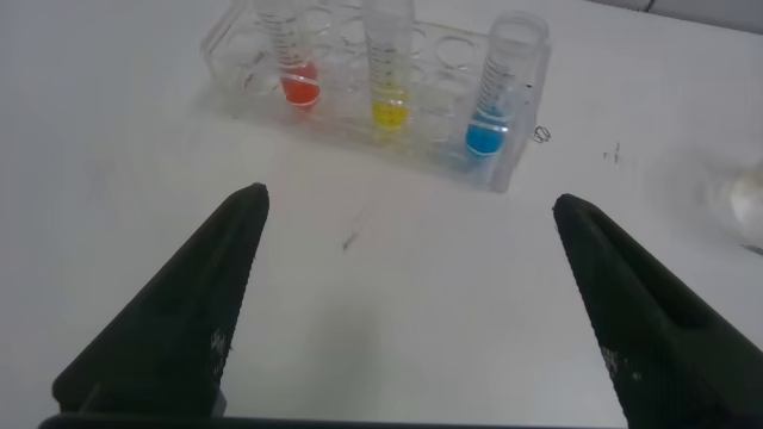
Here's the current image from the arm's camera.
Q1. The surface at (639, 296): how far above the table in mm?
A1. 185

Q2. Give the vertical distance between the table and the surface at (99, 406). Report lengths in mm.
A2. 200

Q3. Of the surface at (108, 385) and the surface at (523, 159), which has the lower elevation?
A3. surface at (523, 159)

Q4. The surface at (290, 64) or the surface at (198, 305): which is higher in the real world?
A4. surface at (198, 305)

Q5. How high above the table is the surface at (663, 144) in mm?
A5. 0

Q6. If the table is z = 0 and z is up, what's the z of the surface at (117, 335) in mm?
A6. 193

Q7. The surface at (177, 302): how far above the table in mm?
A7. 189

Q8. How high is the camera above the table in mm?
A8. 265

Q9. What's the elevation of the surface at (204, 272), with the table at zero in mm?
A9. 185

